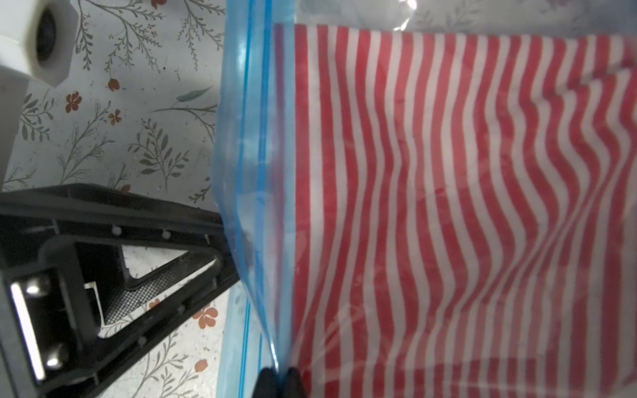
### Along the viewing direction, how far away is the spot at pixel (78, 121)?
0.218 m

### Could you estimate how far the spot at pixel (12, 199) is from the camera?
0.074 m

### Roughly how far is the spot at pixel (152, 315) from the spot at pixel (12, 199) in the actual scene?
0.055 m

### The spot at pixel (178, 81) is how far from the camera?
0.215 m

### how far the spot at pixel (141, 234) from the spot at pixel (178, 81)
0.152 m

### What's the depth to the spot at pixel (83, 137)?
0.215 m

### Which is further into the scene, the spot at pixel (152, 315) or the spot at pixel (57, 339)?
the spot at pixel (152, 315)

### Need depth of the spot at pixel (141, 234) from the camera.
0.101 m

